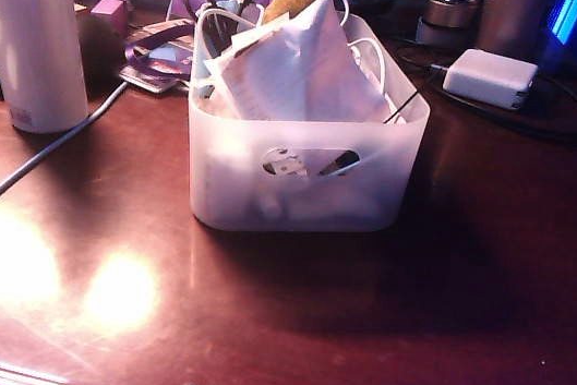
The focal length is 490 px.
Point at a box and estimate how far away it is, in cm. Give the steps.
Pixel: (264, 175)
Opposite edges: (190, 128), (405, 184)
Size in the image = √((405 - 190)² + (184 - 128)²) = 222 px
Physical size ≈ 14.4 cm
Distance = focal length × physical size / size in the image = 490 × 14.4 / 222 = 31.8 cm
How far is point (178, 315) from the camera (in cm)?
27.5
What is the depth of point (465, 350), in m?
0.27
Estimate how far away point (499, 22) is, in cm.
57.6
